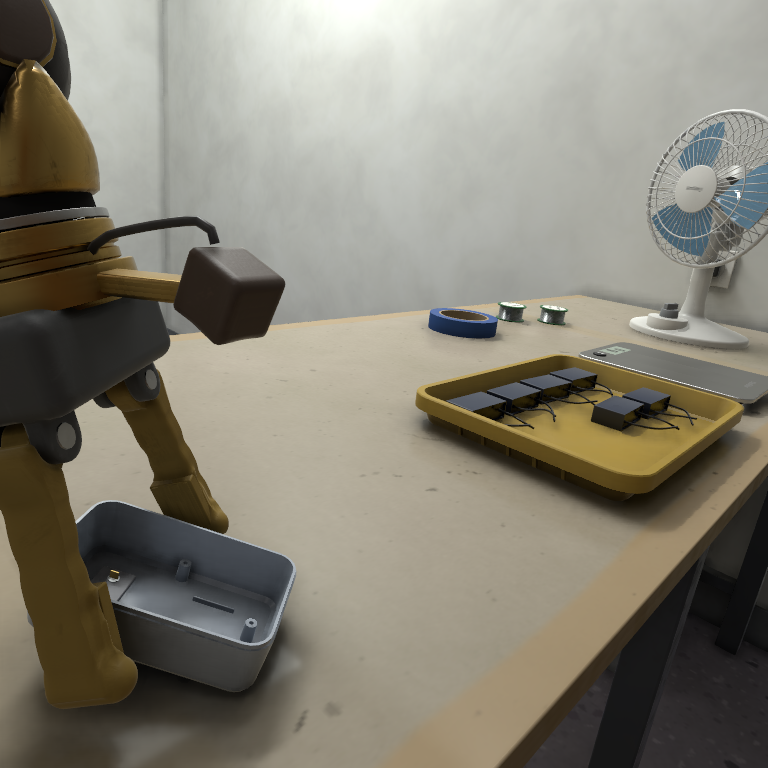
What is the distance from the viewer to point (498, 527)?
1.240 feet

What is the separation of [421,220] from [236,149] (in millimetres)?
1134

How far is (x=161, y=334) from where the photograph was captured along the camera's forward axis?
0.250m

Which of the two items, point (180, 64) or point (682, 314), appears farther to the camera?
point (180, 64)

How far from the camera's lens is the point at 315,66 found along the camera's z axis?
214.7cm

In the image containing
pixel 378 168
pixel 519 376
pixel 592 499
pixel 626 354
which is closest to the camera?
pixel 592 499

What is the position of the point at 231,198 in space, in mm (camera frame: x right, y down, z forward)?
(-700, -851, 2655)

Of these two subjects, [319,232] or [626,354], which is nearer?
[626,354]

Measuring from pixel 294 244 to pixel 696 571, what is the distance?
207.5 centimetres

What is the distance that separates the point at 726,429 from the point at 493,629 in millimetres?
390

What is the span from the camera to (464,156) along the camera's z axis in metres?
1.763

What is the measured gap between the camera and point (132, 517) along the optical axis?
27.7 cm

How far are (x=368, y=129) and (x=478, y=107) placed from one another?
1.510ft

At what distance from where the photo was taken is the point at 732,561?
1414 millimetres

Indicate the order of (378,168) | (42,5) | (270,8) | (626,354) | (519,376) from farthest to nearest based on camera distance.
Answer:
(270,8)
(378,168)
(626,354)
(519,376)
(42,5)

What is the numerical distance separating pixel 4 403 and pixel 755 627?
1682 mm

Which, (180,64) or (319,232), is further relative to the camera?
(180,64)

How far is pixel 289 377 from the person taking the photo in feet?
2.061

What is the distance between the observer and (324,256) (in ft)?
7.462

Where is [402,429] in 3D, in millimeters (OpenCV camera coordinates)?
(17, 41, 521)

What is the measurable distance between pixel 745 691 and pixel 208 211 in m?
2.710

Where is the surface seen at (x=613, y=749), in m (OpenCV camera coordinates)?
(0.270, 0.430, 0.680)

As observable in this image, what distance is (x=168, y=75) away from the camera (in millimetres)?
2868
